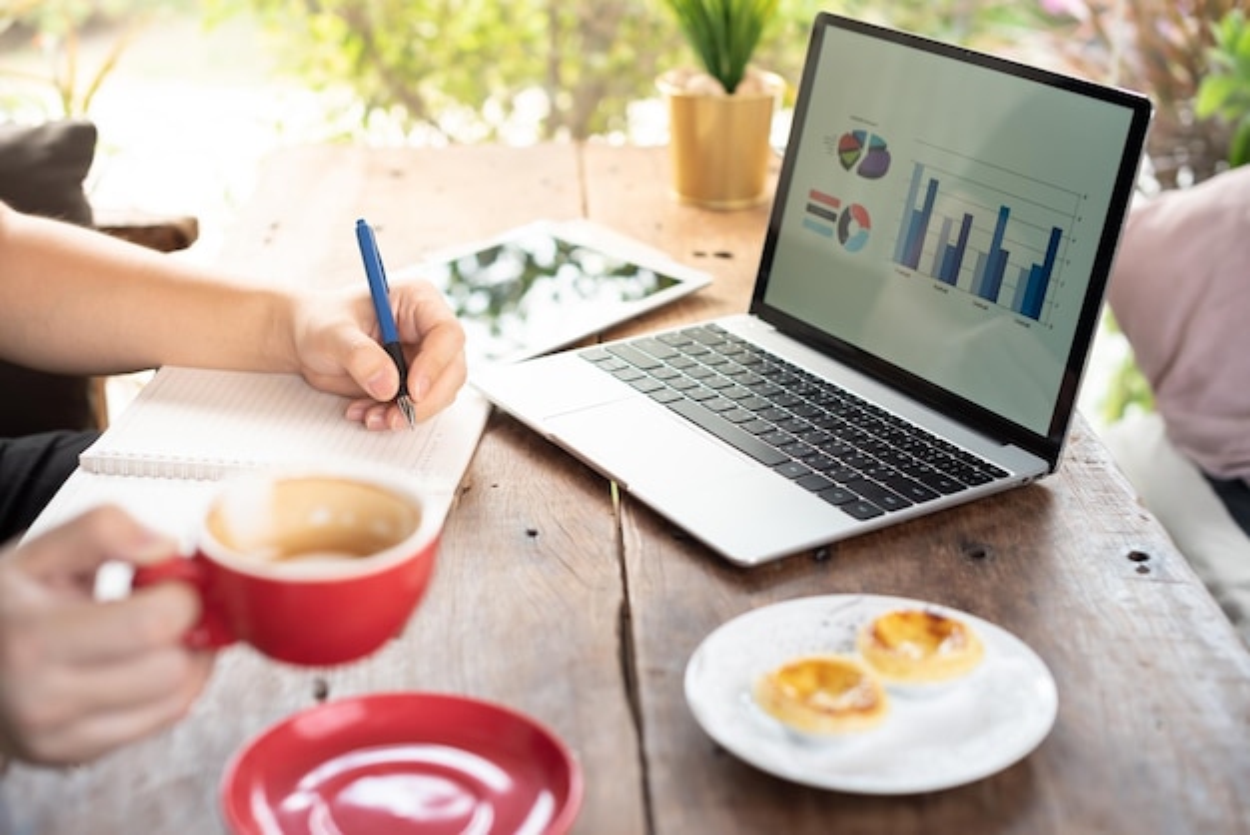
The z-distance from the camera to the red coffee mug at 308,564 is 3.3 ft.
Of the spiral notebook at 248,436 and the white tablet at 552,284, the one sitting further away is the white tablet.
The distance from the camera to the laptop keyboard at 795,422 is 4.4 ft.
